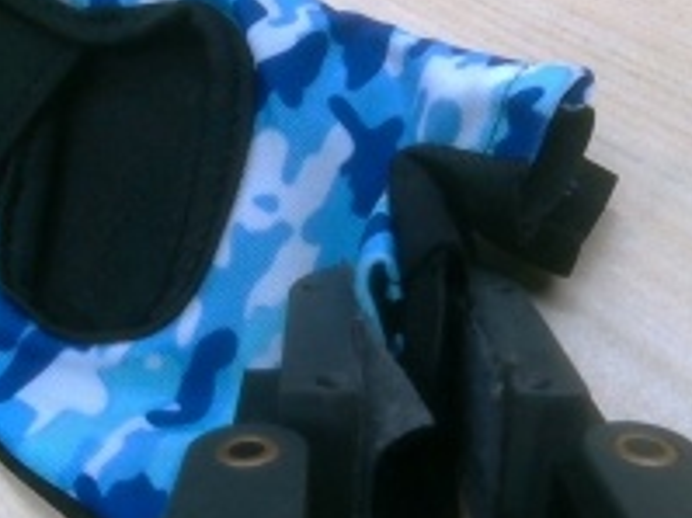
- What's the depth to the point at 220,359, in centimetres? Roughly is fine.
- 10 centimetres
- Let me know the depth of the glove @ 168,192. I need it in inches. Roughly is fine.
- 4 inches
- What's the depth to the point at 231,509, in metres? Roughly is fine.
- 0.06 metres
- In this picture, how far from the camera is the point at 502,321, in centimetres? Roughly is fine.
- 8 centimetres
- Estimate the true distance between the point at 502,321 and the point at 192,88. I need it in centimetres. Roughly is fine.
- 5 centimetres
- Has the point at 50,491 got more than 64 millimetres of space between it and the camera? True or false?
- True
